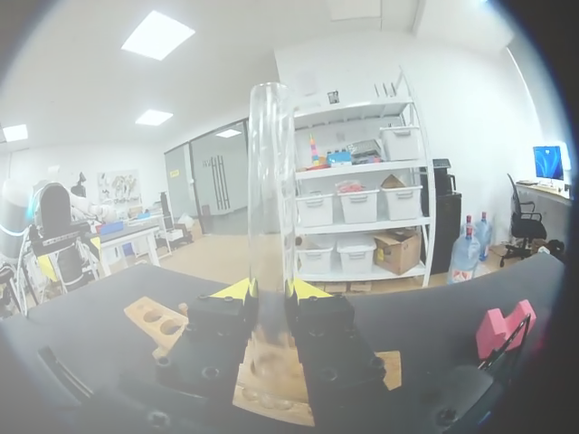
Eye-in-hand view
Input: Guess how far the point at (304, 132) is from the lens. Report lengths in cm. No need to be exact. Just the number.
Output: 176
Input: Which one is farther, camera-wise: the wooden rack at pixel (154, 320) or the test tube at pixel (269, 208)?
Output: wooden rack
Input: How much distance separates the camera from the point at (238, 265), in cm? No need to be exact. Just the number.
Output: 230
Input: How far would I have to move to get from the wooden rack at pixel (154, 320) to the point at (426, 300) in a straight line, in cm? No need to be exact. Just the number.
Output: 33
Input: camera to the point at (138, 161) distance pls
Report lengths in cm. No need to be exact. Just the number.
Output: 379
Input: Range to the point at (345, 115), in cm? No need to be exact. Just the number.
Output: 144
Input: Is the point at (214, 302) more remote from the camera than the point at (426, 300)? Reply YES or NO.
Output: NO
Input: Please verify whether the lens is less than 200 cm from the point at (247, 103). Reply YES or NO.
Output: NO
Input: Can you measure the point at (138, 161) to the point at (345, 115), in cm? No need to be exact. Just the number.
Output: 475
